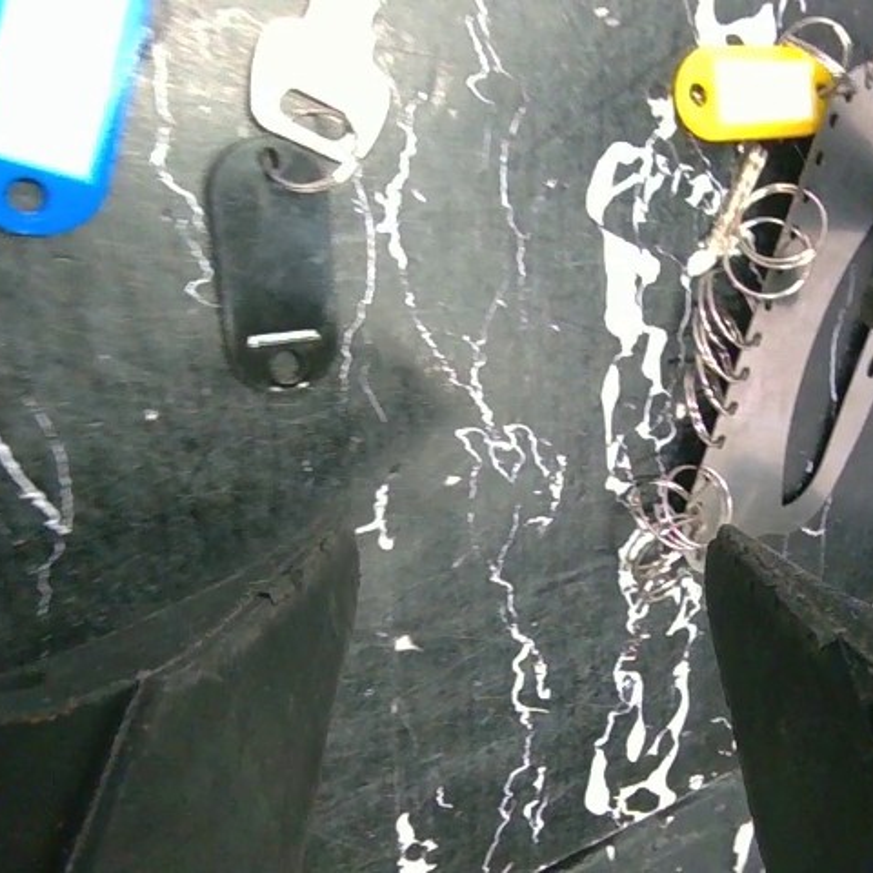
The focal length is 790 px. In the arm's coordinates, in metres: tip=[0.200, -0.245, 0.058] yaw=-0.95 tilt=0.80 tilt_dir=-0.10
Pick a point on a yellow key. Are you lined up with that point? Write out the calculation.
Yellow key: at (750, 90)
Spot straight below the gripper: (425, 472)
Error right in the image ≈ 0.089 m
Error up in the image ≈ 0.087 m
Image right, in the arm's axes = (cos(yaw), sin(yaw)) = (cos(-0.95), sin(-0.95)) = (0.582, -0.813)
Image up, in the arm's axes = (-sin(yaw), cos(yaw)) = (0.813, 0.582)
Move = error right × image right + error up × image up = 0.089 × (0.582, -0.813) + 0.087 × (0.813, 0.582) = (0.123, -0.022) m
New position = tip + move = (0.200, -0.245) + (0.123, -0.022) = (0.323, -0.267) m
Length of the move = √(0.123² + (-0.022)²) = 0.125 m
Lined up (within 0.02 m)? 0.125 ≥ 0.02, so no
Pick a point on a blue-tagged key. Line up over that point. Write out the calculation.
Blue-tagged key: at (53, 50)
Spot straight below the gripper: (425, 472)
Error right in the image ≈ -0.062 m
Error up in the image ≈ 0.083 m
Image right, in the arm's axes = (cos(yaw), sin(yaw)) = (cos(-0.95), sin(-0.95)) = (0.582, -0.813)
Image up, in the arm's axes = (-sin(yaw), cos(yaw)) = (0.813, 0.582)
Move = error right × image right + error up × image up = -0.062 × (0.582, -0.813) + 0.083 × (0.813, 0.582) = (0.031, 0.099) m
New position = tip + move = (0.200, -0.245) + (0.031, 0.099) = (0.231, -0.146) m
Length of the move = √(0.031² + 0.099²) = 0.104 m
Already lined up (within 0.02 m)? 0.104 ≥ 0.02, so no
